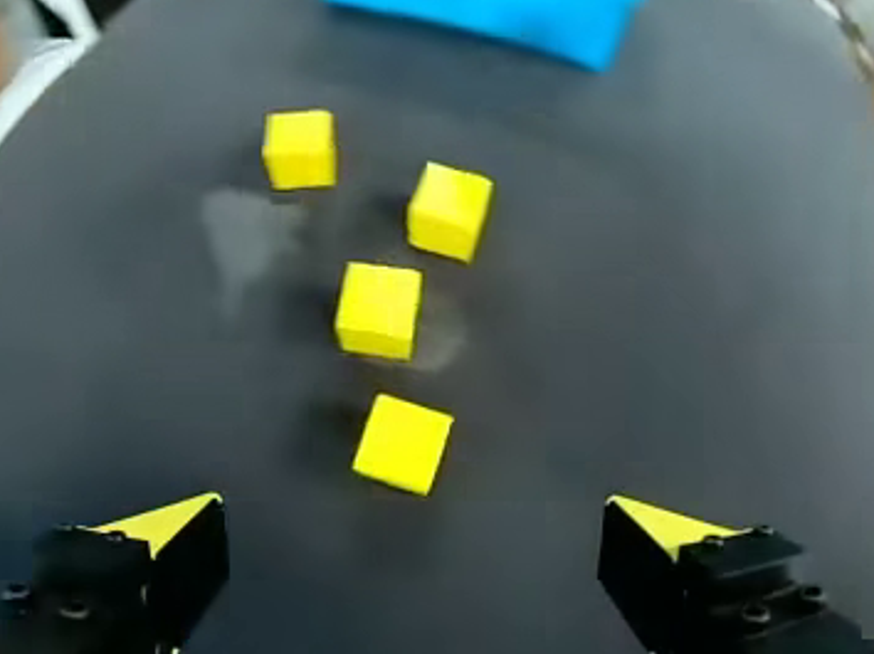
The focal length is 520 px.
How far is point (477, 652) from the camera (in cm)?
18.3
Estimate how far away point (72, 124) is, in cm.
29.9
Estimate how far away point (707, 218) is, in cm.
27.0
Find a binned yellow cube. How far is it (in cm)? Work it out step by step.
Position in the image: (450, 198)
Edge pixels: (435, 253), (459, 170)
Apparent size = sqrt((459 - 435)^2 + (253 - 170)^2) = 86 px
Physical size ≈ 4.1 cm
Depth = focal length * physical size / apparent size = 520 * 4.1 / 86 = 24.8 cm
